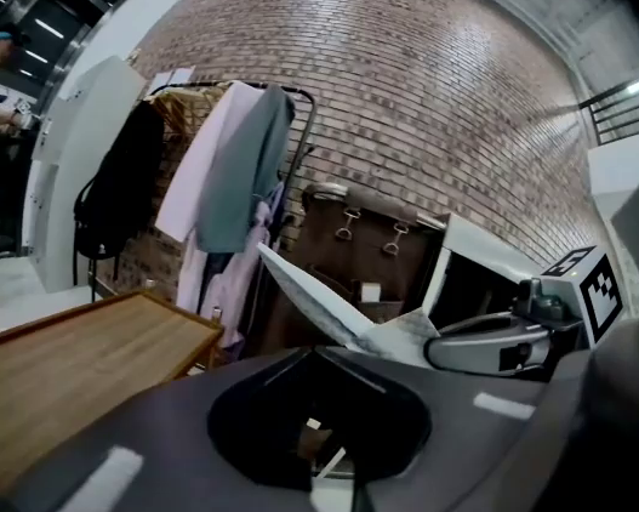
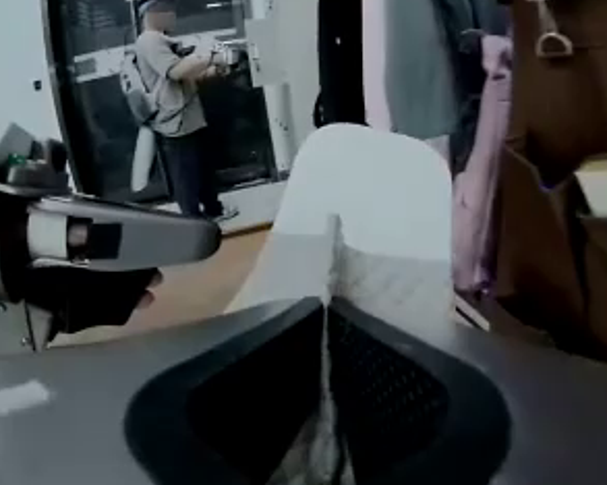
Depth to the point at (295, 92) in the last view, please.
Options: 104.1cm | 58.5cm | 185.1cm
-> 185.1cm
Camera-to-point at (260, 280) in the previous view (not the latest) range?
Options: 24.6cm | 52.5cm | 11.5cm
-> 52.5cm
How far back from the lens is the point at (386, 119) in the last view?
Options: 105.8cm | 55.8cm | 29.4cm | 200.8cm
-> 55.8cm
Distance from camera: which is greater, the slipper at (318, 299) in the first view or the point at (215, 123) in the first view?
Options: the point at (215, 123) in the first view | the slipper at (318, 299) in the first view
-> the point at (215, 123) in the first view
